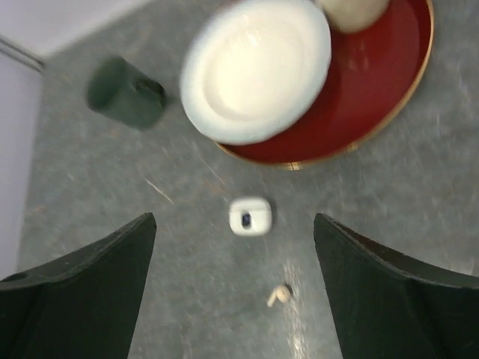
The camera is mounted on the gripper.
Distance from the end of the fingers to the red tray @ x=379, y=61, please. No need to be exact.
Approx. 297 mm.

